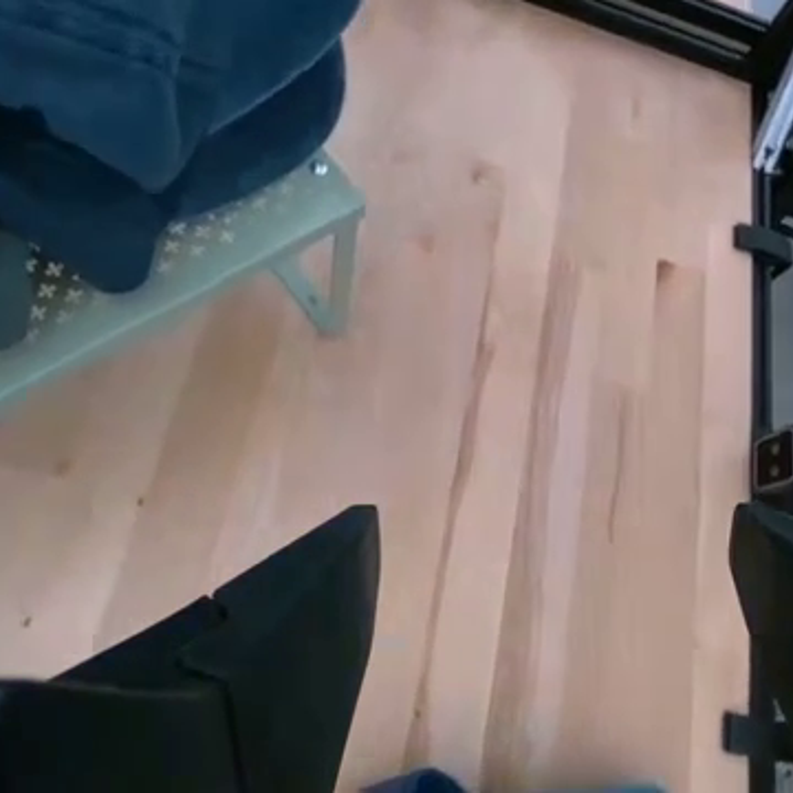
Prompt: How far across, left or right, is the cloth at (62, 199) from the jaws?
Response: 168 mm to the left

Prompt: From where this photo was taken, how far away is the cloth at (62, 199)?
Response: approximately 263 mm

